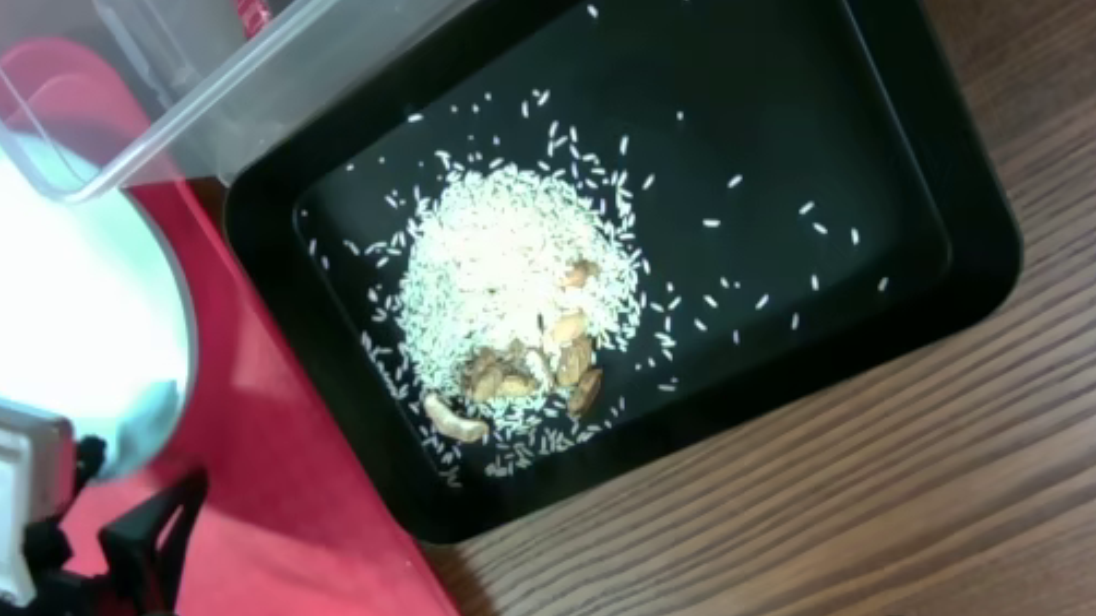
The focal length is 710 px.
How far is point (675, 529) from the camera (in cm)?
33.8
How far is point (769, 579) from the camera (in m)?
0.334
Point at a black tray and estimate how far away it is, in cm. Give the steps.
Pixel: (808, 84)
Opposite edges: (293, 347), (948, 68)
Size in pixels = √((948 - 293)² + (347 - 68)²) = 712 px
Actual size ≈ 27.8 cm
Depth = focal length × actual size / size in pixels = 710 × 27.8 / 712 = 27.7 cm
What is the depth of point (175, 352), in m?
0.358
